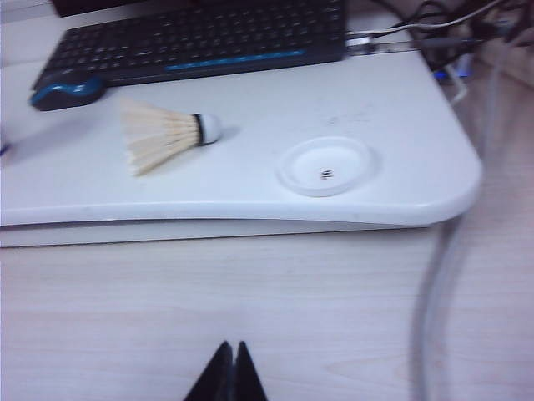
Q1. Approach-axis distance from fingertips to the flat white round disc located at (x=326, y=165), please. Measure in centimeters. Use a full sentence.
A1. The flat white round disc located at (x=326, y=165) lies ahead of the gripper tips, along the gripper axis, by 19.9cm.

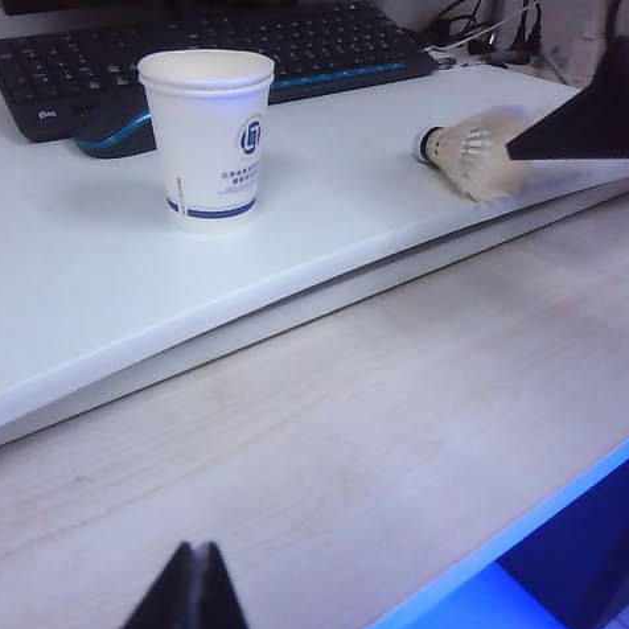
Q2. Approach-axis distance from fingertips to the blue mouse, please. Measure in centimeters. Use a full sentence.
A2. The blue mouse lies ahead of the gripper tips, along the gripper axis, by 38.4cm.

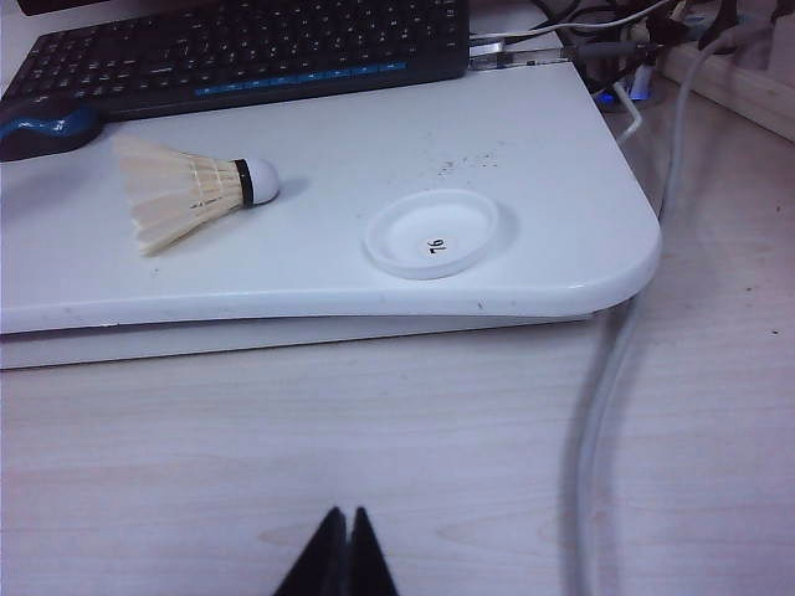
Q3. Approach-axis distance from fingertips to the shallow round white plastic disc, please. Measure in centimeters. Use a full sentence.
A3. The shallow round white plastic disc lies ahead of the gripper tips, along the gripper axis, by 20.7cm.

